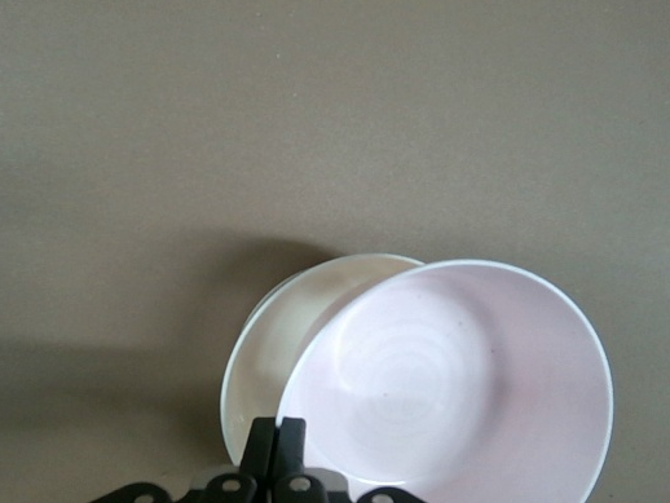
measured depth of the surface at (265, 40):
216 mm
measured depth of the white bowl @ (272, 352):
223 mm
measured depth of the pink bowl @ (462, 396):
207 mm
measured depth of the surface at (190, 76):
208 mm
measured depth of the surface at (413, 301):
199 mm
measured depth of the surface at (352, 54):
229 mm
